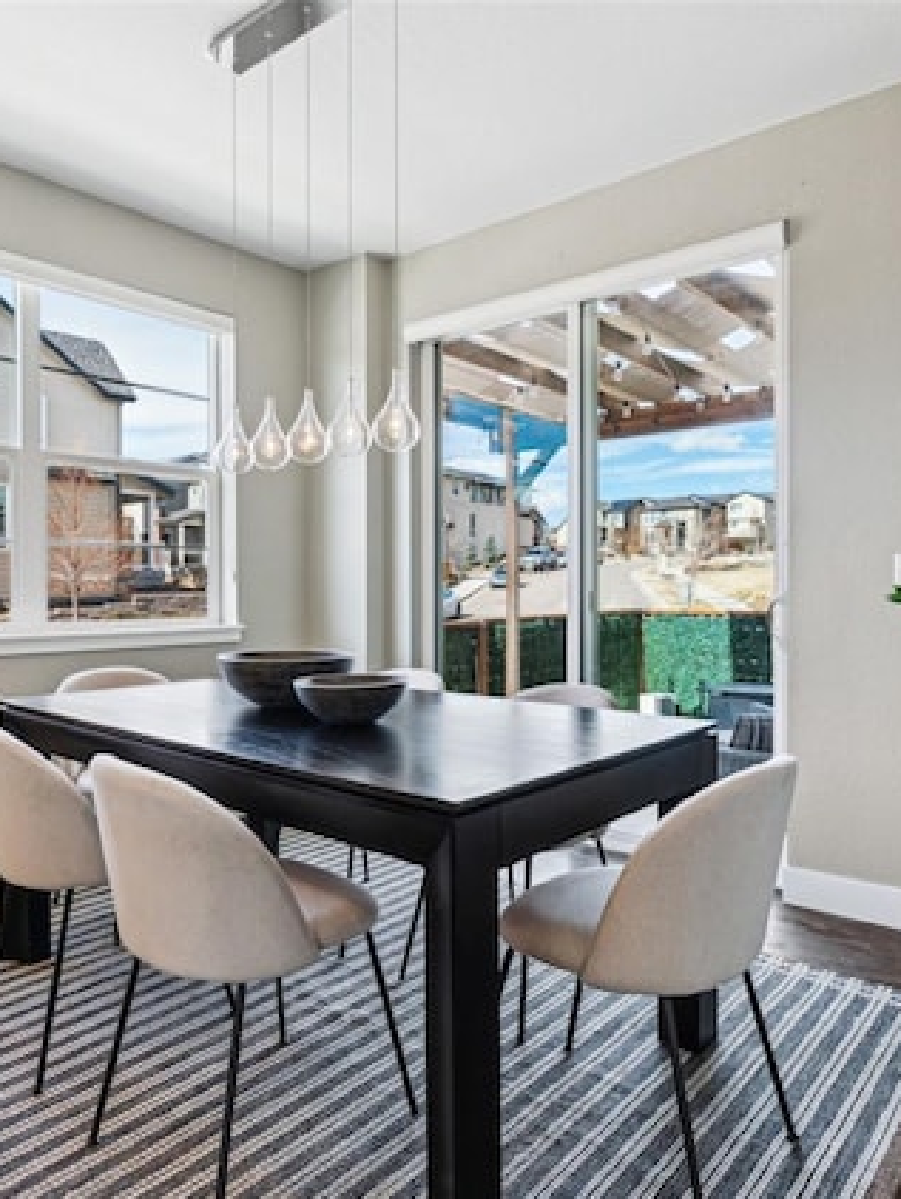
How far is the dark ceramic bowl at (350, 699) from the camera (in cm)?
202.9
